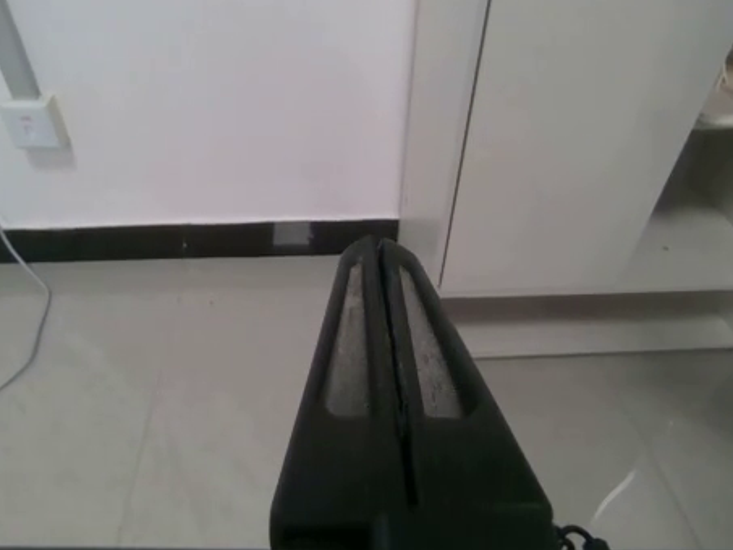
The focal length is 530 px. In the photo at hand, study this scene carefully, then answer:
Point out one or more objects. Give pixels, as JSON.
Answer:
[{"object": "grey cable", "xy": [47, 293]}]

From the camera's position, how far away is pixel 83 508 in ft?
2.091

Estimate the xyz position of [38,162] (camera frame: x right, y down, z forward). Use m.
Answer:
(-0.546, -0.187, 0.840)

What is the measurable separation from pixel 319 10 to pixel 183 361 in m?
0.564

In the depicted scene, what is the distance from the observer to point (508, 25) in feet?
1.692

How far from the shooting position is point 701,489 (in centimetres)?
72.2

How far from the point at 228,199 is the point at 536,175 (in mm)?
535

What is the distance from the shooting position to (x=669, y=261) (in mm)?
826

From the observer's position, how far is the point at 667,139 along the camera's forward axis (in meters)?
0.624

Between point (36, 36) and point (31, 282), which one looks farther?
point (31, 282)

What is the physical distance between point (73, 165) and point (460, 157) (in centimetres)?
64.7

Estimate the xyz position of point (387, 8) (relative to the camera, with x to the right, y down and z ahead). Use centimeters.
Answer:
(2.8, -38.3, 76.3)

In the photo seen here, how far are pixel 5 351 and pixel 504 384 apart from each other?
788mm

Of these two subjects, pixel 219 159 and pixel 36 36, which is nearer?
pixel 36 36

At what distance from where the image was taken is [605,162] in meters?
0.632

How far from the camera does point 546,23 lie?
52.0 centimetres

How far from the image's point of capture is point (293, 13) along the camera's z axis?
2.471ft

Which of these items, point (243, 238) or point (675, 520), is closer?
point (675, 520)
